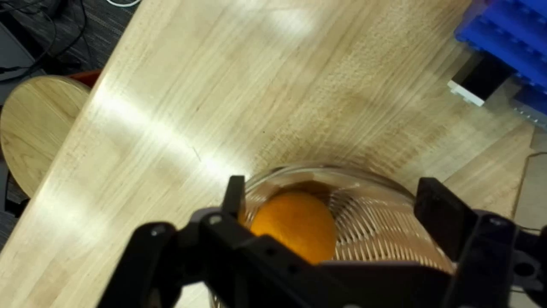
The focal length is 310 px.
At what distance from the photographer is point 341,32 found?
0.20m

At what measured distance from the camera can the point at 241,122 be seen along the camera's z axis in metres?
0.23

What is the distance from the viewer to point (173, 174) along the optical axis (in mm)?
256

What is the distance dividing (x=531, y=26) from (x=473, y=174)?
0.330 feet

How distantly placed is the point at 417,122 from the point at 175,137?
0.576ft

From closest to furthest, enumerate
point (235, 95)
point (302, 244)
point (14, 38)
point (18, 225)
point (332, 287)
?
1. point (332, 287)
2. point (302, 244)
3. point (235, 95)
4. point (18, 225)
5. point (14, 38)

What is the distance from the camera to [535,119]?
0.16 m

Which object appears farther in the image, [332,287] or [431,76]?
[431,76]

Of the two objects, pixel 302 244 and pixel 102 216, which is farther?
pixel 102 216

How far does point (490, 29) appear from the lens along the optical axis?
0.474 ft

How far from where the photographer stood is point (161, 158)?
0.832 ft

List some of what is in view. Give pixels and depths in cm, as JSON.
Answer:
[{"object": "stool", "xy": [39, 132], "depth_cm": 69.4}]

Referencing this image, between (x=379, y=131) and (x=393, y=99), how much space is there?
2.3cm

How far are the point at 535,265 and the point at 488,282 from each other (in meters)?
0.05

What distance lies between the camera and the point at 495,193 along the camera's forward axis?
0.21 metres

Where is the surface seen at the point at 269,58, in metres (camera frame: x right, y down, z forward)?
(-0.003, -0.064, 0.211)

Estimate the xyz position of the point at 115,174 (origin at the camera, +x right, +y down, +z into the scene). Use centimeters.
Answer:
(-13.6, 1.8, 26.9)

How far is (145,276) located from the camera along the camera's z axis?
8.5cm
